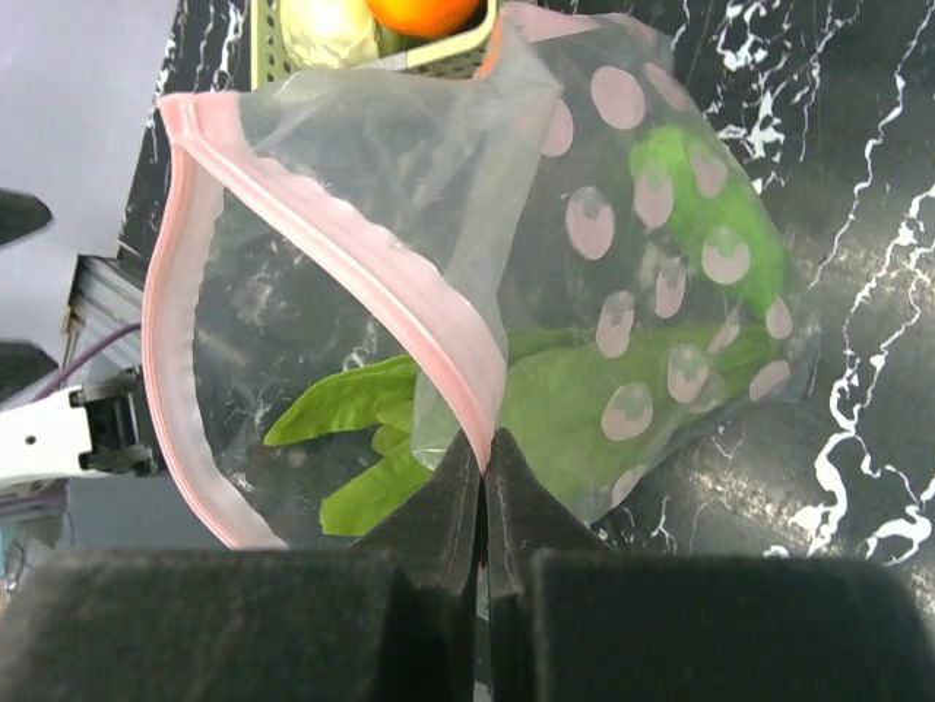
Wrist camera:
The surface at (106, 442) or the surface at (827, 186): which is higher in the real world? the surface at (106, 442)
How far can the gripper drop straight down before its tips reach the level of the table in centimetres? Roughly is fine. 28 centimetres
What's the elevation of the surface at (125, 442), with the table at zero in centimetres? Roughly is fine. 14 centimetres
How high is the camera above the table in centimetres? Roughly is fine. 41 centimetres
